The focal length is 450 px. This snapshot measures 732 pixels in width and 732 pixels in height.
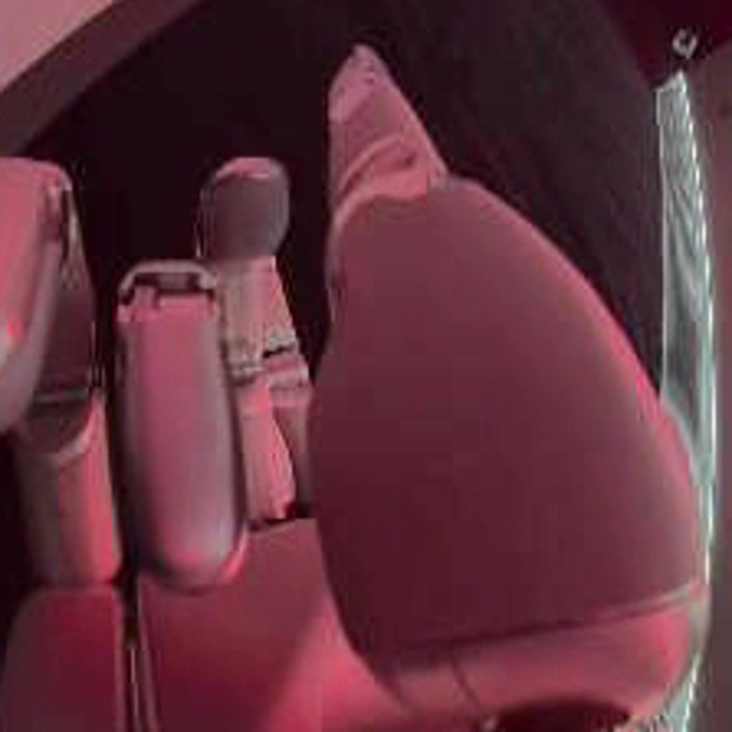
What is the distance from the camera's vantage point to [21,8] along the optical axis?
140mm

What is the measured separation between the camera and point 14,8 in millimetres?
135

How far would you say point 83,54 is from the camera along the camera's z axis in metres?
0.237

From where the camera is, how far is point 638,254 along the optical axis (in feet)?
5.590

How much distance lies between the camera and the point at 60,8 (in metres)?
0.168
